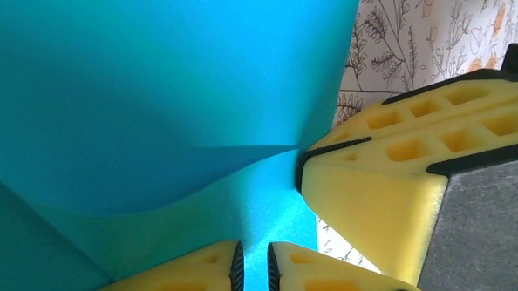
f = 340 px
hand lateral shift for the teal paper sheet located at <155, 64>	0.8 inches to the left
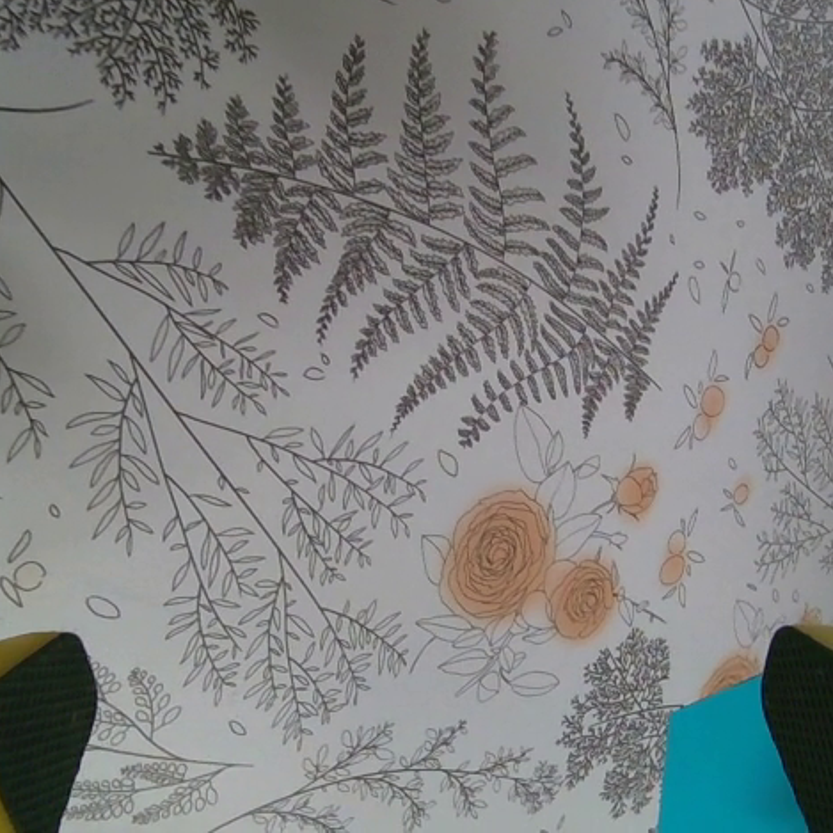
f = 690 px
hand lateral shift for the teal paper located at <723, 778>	5.0 inches to the right
